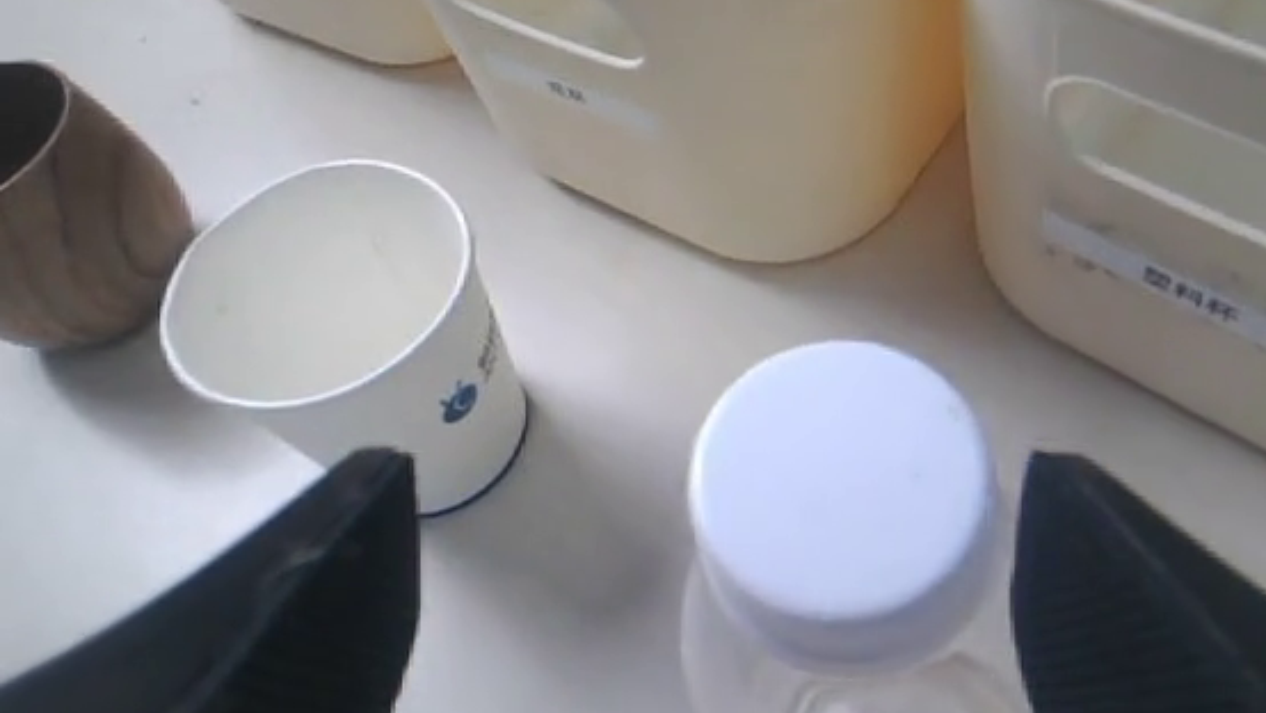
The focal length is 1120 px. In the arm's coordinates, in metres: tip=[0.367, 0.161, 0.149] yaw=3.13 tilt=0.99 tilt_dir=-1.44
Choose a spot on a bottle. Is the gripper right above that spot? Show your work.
Bottle: at (846, 508)
Spot straight below the gripper: (751, 581)
Gap right in the picture ≈ 0.012 m
Gap up in the picture ≈ 0.008 m
Picture right, in the arm's axes = (cos(yaw), sin(yaw)) = (cos(3.13), sin(3.13)) = (-1.000, 0.012)
Picture up, in the arm's axes = (-sin(yaw), cos(yaw)) = (-0.012, -1.000)
Move = gap right × picture right + gap up × picture up = 0.012 × (-1.000, 0.012) + 0.008 × (-0.012, -1.000) = (-0.012, -0.008) m
Goal = tip + move = (0.367, 0.161) + (-0.012, -0.008) = (0.355, 0.153) m
Length of the move = √((-0.012)² + (-0.008)²) = 0.014 m
Lined up (within 0.02 m)? 0.014 < 0.02, so yes
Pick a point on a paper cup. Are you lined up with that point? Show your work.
Paper cup: at (346, 323)
Spot straight below the gripper: (751, 581)
Gap right in the picture ≈ -0.138 m
Gap up in the picture ≈ 0.123 m
Picture right, in the arm's axes = (cos(yaw), sin(yaw)) = (cos(3.13), sin(3.13)) = (-1.000, 0.012)
Picture up, in the arm's axes = (-sin(yaw), cos(yaw)) = (-0.012, -1.000)
Move = gap right × picture right + gap up × picture up = -0.138 × (-1.000, 0.012) + 0.123 × (-0.012, -1.000) = (0.137, -0.125) m
Goal = tip + move = (0.367, 0.161) + (0.137, -0.125) = (0.504, 0.036) m
Length of the move = √(0.137² + (-0.125)²) = 0.185 m
Lined up (within 0.02 m)? 0.185 ≥ 0.02, so no
